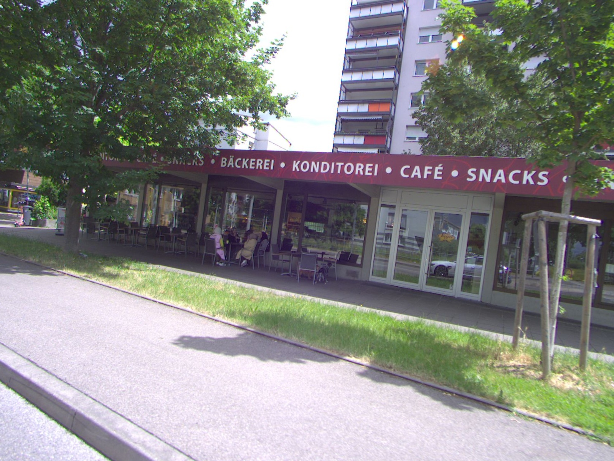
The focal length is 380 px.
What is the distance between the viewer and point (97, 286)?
6.81m

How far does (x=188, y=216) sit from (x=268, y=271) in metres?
10.0

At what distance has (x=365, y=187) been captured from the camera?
36.0ft

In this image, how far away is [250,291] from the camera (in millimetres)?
8647

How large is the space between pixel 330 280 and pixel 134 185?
260 inches

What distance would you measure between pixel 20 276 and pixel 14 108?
2908 mm

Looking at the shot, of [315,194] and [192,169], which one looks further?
[315,194]

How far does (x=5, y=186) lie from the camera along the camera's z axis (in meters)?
32.4

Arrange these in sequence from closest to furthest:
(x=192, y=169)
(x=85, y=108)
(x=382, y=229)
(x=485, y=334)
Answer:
(x=485, y=334)
(x=85, y=108)
(x=192, y=169)
(x=382, y=229)

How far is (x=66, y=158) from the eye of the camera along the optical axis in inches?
314

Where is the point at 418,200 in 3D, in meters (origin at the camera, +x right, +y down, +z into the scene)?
(3.47, -0.90, 11.87)

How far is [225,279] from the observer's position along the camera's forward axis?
33.7 ft

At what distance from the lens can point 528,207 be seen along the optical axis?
10.5 metres

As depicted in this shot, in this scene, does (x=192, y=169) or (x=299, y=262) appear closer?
(x=299, y=262)

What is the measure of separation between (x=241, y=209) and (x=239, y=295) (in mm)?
13870

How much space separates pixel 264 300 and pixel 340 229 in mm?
11773

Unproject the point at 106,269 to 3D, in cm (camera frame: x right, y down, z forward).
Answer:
(-459, 87, 866)

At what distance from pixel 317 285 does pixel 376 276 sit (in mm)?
2596

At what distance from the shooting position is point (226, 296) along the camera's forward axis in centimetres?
747

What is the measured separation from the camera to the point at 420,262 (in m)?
12.4

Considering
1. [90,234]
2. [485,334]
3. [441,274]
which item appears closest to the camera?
[485,334]

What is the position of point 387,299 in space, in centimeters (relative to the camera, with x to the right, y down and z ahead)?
(213, 176, 998)

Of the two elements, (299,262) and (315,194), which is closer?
(299,262)
